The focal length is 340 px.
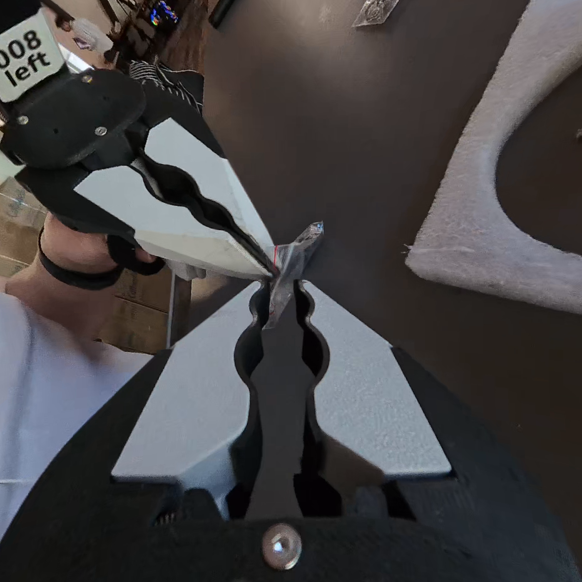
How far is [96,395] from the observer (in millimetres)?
213

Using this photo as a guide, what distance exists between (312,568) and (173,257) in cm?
13.6

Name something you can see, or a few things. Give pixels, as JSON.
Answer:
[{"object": "small clear bag", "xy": [292, 259]}]

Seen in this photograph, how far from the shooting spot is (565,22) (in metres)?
0.126

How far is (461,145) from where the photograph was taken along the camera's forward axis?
5.41 inches

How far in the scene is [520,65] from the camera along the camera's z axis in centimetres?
13.3

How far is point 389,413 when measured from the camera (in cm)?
7.4

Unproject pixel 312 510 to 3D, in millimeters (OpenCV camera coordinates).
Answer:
(9, 91, 133)

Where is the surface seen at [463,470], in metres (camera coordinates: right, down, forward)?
(0.033, 0.035, 0.062)

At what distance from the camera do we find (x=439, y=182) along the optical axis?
15.2cm

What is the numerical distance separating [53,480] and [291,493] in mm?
110

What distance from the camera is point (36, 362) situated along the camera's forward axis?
0.213 m

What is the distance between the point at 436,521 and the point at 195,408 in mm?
52

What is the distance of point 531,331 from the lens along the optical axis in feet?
0.350

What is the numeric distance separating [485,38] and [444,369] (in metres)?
0.155
